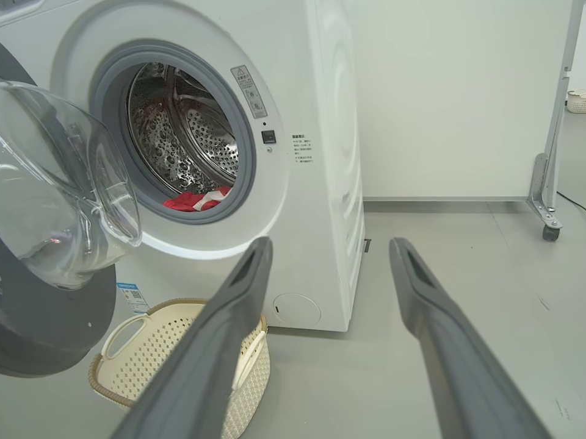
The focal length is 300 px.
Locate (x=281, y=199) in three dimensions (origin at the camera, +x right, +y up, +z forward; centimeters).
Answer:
(-2.1, 3.7, 54.4)

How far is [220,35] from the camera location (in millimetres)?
441

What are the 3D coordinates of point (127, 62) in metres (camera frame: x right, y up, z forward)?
(-0.263, 0.251, 0.511)

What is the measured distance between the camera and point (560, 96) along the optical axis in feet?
2.581

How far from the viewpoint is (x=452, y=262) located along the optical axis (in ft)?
2.757

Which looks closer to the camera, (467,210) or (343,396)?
(343,396)

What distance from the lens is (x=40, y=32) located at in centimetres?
51.2

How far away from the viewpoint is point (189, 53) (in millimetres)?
474

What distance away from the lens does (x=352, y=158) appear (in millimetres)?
747

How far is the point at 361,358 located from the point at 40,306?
1.774 feet

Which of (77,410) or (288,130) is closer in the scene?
(288,130)

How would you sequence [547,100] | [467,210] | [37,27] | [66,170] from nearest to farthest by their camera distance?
[66,170] < [37,27] < [547,100] < [467,210]

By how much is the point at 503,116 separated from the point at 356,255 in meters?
0.617

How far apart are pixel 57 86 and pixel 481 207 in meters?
1.268

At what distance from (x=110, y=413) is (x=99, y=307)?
306mm

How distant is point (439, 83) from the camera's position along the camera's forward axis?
0.870 metres

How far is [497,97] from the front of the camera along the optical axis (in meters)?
0.838

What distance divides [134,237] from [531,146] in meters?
1.084

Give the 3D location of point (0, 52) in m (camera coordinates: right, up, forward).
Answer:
(-0.382, 0.217, 0.414)

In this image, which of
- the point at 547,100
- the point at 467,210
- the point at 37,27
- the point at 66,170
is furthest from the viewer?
the point at 467,210

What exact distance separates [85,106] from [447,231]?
3.351ft

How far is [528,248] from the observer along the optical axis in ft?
2.733

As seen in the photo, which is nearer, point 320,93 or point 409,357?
point 320,93
